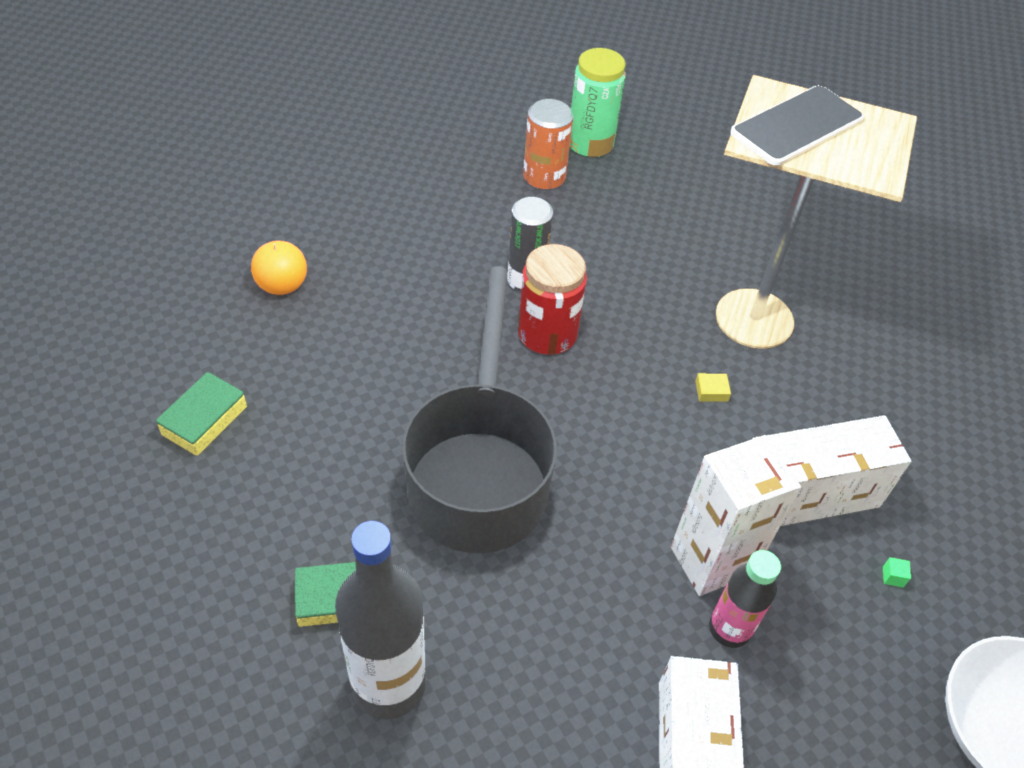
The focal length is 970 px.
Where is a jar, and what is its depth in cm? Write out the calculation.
Location: (551, 299)
Edges: (546, 353), (558, 245)
Apparent span = √((558 − 546)² + (353 − 245)²) = 109 px
Physical span ≈ 14.2 cm
Depth = focal length × physical span ÷ apparent span = 970 × 14.2 ÷ 109 = 126.4 cm
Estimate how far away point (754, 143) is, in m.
1.06
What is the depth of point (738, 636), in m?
1.02
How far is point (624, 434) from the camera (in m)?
1.21
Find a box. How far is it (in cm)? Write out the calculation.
Location: (732, 512)
Edges: (691, 493), (773, 537)
Apparent span = √((773 − 691)² + (537 − 493)²) = 93 px
Physical span ≈ 9.8 cm
Depth = focal length × physical span ÷ apparent span = 970 × 9.8 ÷ 93 = 102.2 cm
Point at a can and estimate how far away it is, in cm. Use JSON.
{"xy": [527, 235], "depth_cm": 125.9}
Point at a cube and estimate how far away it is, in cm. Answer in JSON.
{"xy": [896, 572], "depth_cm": 108.3}
